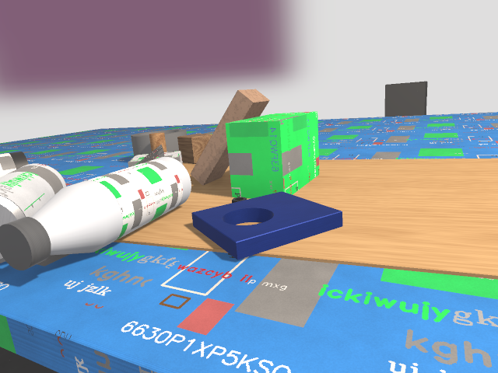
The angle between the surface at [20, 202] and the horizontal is 58°.
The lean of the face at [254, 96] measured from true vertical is 51°.
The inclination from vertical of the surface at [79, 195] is 55°.
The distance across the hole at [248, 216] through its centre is 0.040 m.
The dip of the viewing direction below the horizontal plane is 14°.
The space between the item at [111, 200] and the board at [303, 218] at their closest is 0.029 m.
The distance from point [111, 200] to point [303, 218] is 0.139 m.
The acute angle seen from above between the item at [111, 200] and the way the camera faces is 24°.
